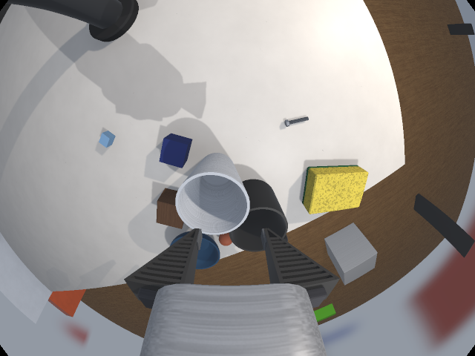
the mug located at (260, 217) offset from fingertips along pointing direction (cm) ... 16.3
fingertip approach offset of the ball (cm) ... 14.3
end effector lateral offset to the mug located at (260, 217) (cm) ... right by 5.0
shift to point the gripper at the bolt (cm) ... right by 9.6 and up by 6.5
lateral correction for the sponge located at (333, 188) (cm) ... right by 16.6
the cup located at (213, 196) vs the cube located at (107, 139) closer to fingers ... cup
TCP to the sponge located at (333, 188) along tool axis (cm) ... 13.4
